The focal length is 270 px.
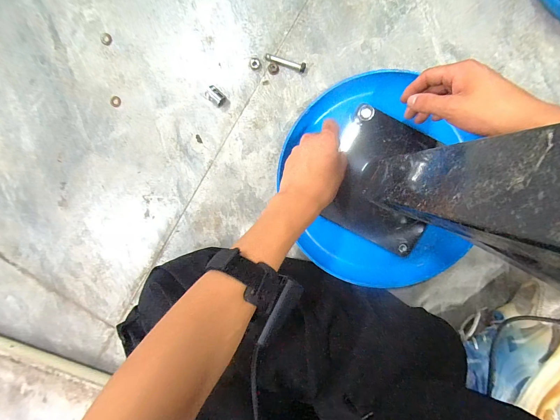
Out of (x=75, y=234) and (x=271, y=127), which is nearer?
(x=271, y=127)

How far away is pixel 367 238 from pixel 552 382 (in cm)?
26.0

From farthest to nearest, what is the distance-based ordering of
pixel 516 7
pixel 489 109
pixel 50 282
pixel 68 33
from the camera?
1. pixel 50 282
2. pixel 68 33
3. pixel 516 7
4. pixel 489 109

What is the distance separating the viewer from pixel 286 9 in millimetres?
388

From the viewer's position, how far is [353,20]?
382 millimetres

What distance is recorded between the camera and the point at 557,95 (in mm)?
376

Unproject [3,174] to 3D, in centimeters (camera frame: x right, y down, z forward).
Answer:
(-45.6, -5.8, 44.9)

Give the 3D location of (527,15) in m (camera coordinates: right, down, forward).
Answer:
(0.332, -0.260, 0.365)

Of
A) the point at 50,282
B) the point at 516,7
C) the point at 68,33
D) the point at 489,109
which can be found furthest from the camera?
the point at 50,282

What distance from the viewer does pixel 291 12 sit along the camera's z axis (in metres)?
0.388

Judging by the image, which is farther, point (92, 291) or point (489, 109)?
point (92, 291)

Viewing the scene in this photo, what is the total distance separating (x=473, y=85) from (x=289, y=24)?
0.260m

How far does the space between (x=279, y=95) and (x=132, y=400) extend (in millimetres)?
381

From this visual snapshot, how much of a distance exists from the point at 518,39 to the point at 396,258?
341mm

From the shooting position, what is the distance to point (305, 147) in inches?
12.47

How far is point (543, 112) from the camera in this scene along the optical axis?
0.229 metres

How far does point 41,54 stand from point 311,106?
427 millimetres

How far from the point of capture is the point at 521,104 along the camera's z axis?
0.237 meters

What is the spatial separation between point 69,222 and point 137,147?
0.168m

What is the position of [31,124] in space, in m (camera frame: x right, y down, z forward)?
(-0.395, -0.136, 0.432)

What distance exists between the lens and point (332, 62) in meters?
0.391

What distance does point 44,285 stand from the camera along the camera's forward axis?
463mm

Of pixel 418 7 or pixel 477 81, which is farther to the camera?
pixel 418 7
